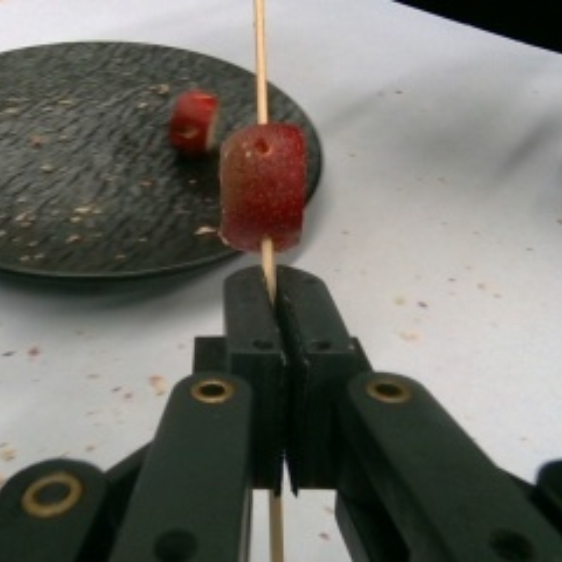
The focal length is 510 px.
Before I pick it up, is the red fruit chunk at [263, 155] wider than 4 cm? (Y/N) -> N.
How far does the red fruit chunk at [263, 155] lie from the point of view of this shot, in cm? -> The camera is 9.7 cm from the red fruit chunk at [263, 155].
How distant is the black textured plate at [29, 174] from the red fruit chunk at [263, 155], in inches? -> My estimate is 6.7 in.
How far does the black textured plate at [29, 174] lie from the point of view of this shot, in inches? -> About 9.3 in.
